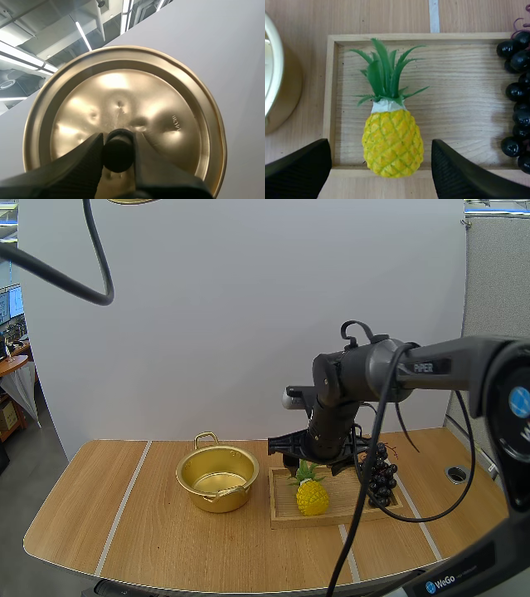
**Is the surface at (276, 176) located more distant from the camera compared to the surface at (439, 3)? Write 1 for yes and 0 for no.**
0

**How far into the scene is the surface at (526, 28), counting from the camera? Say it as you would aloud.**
Twenty-two centimetres

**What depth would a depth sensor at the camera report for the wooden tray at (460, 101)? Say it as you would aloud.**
Twenty-one centimetres

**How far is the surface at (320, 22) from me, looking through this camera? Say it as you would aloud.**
Twenty-four centimetres

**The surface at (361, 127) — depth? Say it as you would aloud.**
Twenty-two centimetres

